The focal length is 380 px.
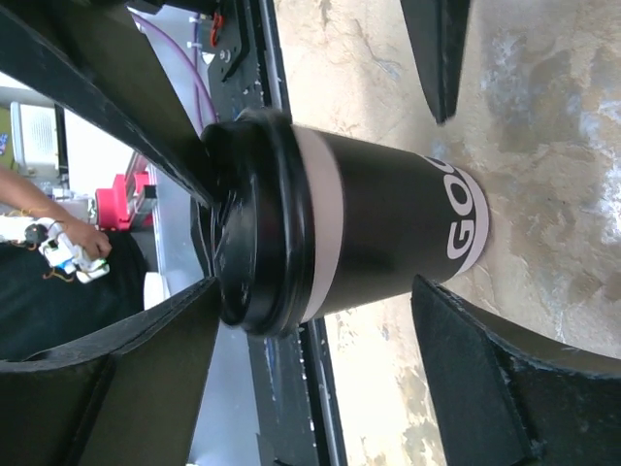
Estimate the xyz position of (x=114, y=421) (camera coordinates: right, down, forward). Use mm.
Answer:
(-39, 35, 72)

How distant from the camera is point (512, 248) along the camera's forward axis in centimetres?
17.5

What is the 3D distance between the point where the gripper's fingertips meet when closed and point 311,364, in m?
0.208

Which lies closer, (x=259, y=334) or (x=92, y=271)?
(x=259, y=334)

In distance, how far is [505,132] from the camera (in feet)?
0.572

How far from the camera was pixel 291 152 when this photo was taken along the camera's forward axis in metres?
0.121

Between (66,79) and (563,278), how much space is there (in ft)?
0.609

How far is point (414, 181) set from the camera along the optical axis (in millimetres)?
151

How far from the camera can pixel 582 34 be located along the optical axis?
0.146 meters

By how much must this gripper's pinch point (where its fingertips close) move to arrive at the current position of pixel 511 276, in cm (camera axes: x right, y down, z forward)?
(9.1, -0.1, 2.7)

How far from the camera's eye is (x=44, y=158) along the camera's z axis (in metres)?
1.987

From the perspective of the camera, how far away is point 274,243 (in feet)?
0.386

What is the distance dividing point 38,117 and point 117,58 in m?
2.418

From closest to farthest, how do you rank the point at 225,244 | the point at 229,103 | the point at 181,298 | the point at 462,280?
the point at 181,298 → the point at 225,244 → the point at 462,280 → the point at 229,103

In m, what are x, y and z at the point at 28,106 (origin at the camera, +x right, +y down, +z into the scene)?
(-1.508, -0.690, 1.963)

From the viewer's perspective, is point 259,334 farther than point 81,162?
No

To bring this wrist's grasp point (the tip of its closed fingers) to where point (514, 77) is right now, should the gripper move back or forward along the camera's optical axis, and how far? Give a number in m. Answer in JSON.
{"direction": "forward", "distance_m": 0.019}

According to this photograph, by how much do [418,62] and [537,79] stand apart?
2.53 inches

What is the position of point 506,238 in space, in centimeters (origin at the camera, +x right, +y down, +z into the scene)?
(8.8, 0.0, 17.7)

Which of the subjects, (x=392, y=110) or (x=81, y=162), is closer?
(x=392, y=110)

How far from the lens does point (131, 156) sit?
0.891 m

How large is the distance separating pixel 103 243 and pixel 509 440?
1004 mm

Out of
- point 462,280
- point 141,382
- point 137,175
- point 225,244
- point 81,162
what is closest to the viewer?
point 141,382

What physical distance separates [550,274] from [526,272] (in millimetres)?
11

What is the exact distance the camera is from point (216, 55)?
0.443 metres

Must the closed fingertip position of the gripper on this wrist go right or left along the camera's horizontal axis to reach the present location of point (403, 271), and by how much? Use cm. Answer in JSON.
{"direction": "right", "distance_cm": 3.5}

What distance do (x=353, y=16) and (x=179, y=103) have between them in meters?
0.172
